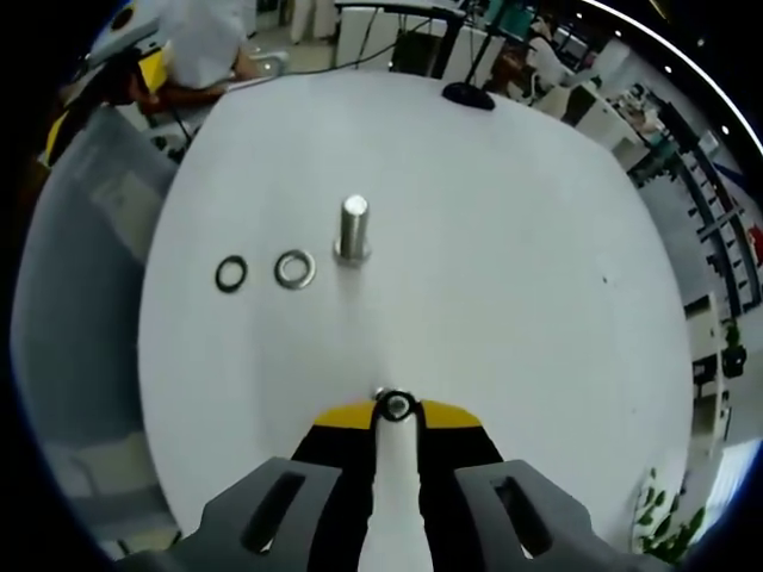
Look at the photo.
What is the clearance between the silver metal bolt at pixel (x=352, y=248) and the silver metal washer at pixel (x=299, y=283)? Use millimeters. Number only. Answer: 19
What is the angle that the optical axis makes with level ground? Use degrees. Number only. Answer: 68
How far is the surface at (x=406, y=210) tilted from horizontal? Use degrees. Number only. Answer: 0
